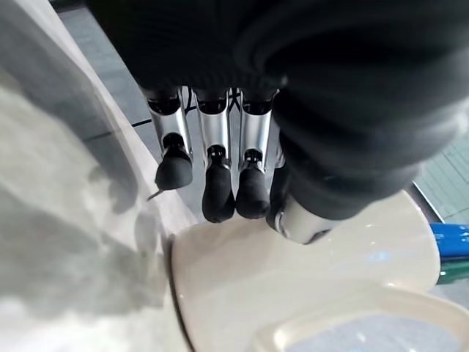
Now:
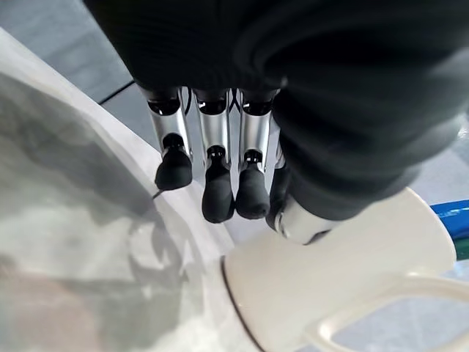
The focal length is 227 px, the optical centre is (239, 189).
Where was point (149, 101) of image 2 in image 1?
on the gripper
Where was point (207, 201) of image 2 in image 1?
on the gripper
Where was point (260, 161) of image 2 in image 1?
on the gripper
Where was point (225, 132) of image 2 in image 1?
on the gripper
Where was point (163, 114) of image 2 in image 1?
on the gripper
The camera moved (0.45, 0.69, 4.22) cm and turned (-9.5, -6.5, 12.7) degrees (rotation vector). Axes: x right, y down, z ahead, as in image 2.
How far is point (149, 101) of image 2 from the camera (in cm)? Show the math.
In image 1: it moves with the camera, so can't triangulate
Estimated depth ≈ 12.1 cm
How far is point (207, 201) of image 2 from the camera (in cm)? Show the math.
In image 1: it moves with the camera, so can't triangulate
Estimated depth ≈ 12.9 cm
